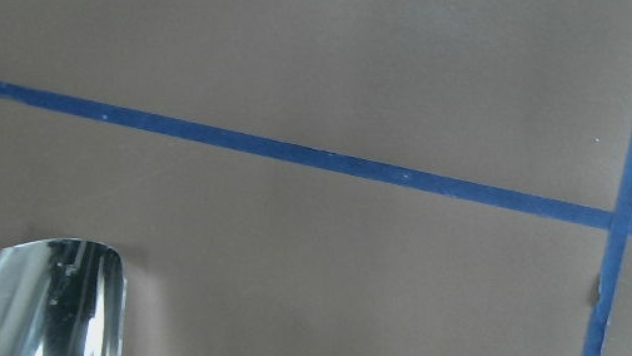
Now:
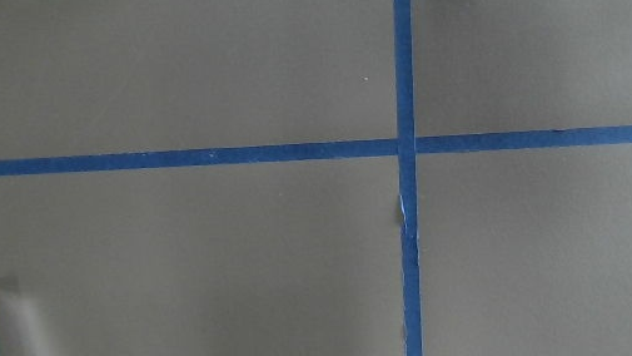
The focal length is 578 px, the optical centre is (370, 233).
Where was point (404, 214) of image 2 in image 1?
[600, 295]
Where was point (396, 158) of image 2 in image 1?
[606, 233]
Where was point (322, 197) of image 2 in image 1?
[515, 253]
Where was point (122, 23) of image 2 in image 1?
[342, 4]
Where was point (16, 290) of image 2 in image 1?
[144, 264]
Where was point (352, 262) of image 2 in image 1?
[530, 332]
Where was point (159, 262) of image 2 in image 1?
[317, 276]
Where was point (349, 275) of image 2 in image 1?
[523, 344]
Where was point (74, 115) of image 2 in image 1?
[262, 90]
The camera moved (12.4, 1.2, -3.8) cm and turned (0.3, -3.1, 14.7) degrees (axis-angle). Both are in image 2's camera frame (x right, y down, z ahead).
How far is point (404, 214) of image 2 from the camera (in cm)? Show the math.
Match in image 1: (600, 295)
Lens distortion: small
With the camera's turn undone = (600, 295) rotated by (-0.3, 3.1, -14.7) degrees = (646, 234)
Shift in x = 646 - 404 = 242 px
Pixels from centre = 646 - 370 = 276 px
Depth = (focal length × move right - pixels from centre × move ahead) / shift = (578 × 12.4 - 276 × (-3.8)) / 242 = (7167.2 - (-1048.8)) / 242 = 8216 / 242 = 34.0 cm
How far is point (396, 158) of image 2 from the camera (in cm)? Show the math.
Match in image 1: (606, 233)
Lens distortion: small
With the camera's turn undone = (606, 233) rotated by (-0.3, 3.1, -14.7) degrees = (635, 171)
Shift in x = 635 - 396 = 239 px
Pixels from centre = 635 - 370 = 265 px
Depth = (focal length × move right - pixels from centre × move ahead) / shift = (578 × 12.4 - 265 × (-3.8)) / 239 = (7167.2 - (-1007)) / 239 = 8174.2 / 239 = 34.2 cm
